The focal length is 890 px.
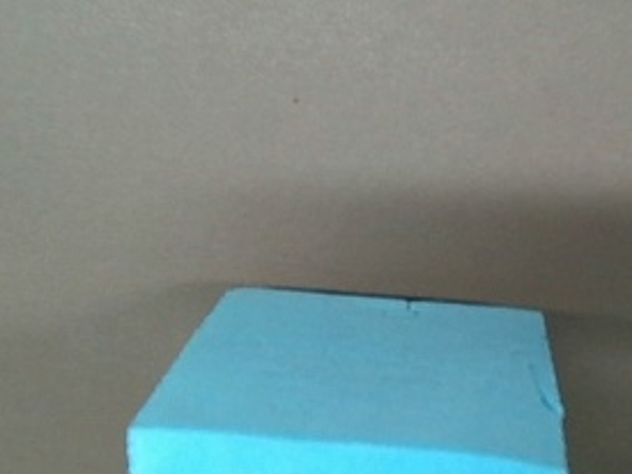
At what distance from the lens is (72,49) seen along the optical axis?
0.198 metres

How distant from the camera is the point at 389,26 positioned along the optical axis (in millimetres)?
184

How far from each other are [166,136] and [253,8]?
3.4cm

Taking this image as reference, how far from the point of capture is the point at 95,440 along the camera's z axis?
213mm

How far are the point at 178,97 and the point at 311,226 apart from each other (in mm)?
40

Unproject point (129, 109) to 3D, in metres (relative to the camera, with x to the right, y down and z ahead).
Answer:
(-0.040, -0.028, 0.198)

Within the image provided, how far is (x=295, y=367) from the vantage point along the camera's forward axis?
5.87 inches

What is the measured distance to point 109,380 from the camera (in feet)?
0.686

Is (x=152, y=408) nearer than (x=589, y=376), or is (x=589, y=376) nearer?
(x=152, y=408)

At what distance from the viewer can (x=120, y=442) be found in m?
0.212

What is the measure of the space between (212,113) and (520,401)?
9.4 cm

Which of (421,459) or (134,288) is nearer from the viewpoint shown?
(421,459)

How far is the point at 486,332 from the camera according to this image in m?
0.165

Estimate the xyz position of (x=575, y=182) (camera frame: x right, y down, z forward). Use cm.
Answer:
(5.5, -1.1, 18.2)

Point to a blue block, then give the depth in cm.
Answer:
(348, 461), 12.6 cm

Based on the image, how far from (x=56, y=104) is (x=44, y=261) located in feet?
0.115

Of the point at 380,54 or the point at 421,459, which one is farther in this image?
the point at 380,54

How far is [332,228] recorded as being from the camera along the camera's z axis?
0.635 feet
